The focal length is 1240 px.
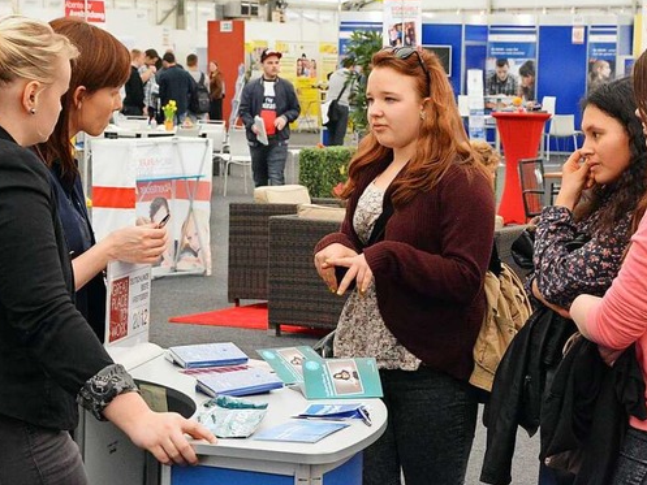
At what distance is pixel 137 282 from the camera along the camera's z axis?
2503 millimetres

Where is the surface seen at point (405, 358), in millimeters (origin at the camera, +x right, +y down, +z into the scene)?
(178, 251, 2688)

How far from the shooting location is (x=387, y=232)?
8.98 ft

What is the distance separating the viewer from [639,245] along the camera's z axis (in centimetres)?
202

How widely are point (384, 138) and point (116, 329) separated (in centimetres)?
73

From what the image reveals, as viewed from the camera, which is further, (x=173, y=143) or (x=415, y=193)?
(x=173, y=143)

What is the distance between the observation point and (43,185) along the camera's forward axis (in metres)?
1.78

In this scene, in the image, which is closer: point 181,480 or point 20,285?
point 20,285

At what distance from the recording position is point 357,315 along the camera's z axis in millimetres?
2780

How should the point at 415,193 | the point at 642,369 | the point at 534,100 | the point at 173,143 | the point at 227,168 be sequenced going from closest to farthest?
1. the point at 642,369
2. the point at 415,193
3. the point at 173,143
4. the point at 227,168
5. the point at 534,100

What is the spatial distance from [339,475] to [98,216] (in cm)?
625

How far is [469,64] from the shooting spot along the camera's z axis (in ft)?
74.2

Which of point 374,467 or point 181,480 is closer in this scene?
point 181,480

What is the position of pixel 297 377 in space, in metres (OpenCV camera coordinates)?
(-0.05, 0.28, 2.56)

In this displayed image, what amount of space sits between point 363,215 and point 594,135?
28.0 inches

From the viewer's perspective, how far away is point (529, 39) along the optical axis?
22.5 m

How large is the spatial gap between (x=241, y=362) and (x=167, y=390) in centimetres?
25

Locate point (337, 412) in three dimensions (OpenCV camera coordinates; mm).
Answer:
(27, 317, 2307)

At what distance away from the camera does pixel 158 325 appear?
7395 mm

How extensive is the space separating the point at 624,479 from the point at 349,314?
860 mm

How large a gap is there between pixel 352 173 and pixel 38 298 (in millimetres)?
1306

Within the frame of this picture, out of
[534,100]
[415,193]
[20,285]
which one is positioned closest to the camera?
[20,285]

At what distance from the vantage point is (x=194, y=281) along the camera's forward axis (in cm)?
913
